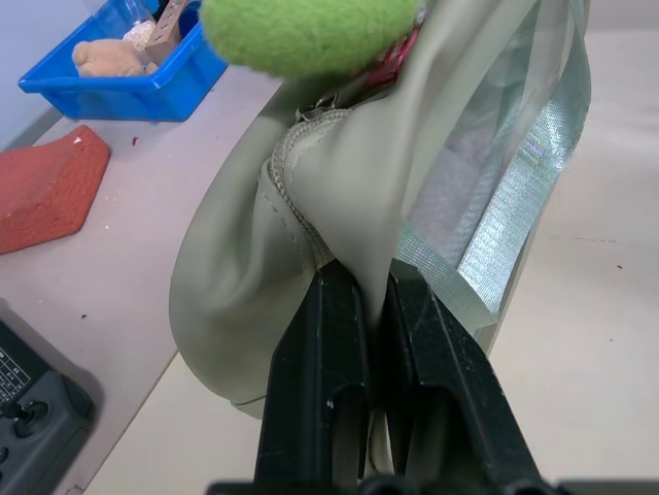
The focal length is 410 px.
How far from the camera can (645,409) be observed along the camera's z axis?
17.9 cm

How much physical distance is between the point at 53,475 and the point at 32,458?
0.82 inches

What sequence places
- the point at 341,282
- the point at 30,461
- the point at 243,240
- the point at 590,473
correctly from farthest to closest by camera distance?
the point at 30,461 → the point at 590,473 → the point at 243,240 → the point at 341,282

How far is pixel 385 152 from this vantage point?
7.7 cm

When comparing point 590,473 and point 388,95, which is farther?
point 590,473

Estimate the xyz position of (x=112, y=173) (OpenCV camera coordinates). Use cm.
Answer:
(-23.2, -8.0, 43.2)

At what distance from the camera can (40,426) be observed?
0.229 meters

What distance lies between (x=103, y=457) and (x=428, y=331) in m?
0.264

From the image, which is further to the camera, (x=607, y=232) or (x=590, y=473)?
(x=607, y=232)

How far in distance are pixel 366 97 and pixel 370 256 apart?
45mm

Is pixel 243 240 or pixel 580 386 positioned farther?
pixel 580 386

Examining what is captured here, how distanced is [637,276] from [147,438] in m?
0.293

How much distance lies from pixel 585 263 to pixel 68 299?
0.385 metres

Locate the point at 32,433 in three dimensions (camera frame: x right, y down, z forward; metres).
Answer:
(-0.169, 0.106, 0.228)

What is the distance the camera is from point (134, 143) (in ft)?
1.486

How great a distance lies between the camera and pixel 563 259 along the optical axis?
22.9cm

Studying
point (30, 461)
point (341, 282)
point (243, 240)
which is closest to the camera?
point (341, 282)

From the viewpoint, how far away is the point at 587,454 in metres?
0.176

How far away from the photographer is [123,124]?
0.484m

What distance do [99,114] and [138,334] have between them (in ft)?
1.089

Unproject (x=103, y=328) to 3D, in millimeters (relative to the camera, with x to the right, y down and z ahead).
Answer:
(-173, 61, 308)

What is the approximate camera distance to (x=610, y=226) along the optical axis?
0.760 feet

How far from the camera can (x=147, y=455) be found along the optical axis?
0.777ft
